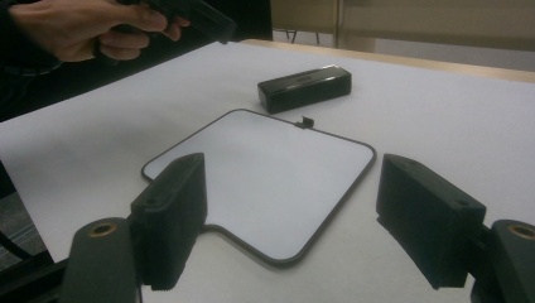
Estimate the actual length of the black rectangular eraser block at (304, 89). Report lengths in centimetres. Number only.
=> 12.9
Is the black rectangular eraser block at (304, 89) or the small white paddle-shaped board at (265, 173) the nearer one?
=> small white paddle-shaped board
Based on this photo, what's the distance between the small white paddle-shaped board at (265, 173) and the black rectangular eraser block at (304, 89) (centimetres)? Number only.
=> 15.2
